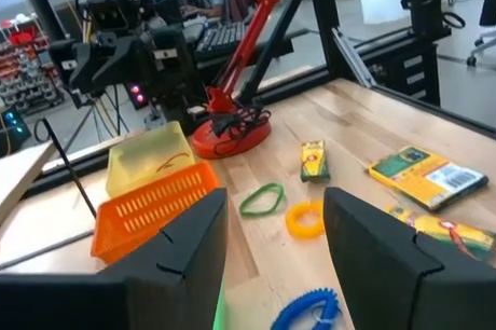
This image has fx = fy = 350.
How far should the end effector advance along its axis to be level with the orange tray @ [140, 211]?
30.1 cm more.

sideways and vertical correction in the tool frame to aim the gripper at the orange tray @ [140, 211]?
Go 14.9 cm left and 19.1 cm down.

